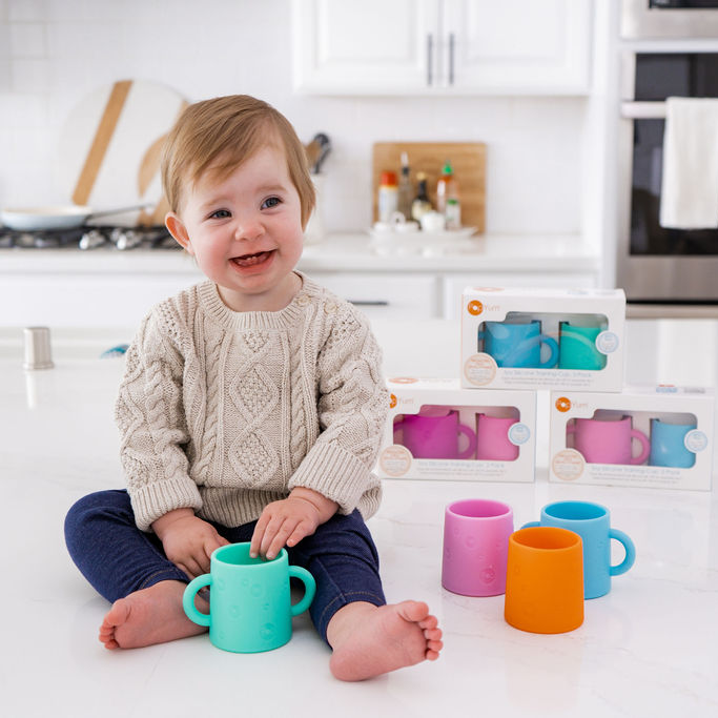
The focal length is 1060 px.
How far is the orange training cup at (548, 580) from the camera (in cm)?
92.6
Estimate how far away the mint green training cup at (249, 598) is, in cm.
90.4
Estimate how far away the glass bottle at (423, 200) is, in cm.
342.6
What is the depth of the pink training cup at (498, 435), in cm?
135.8
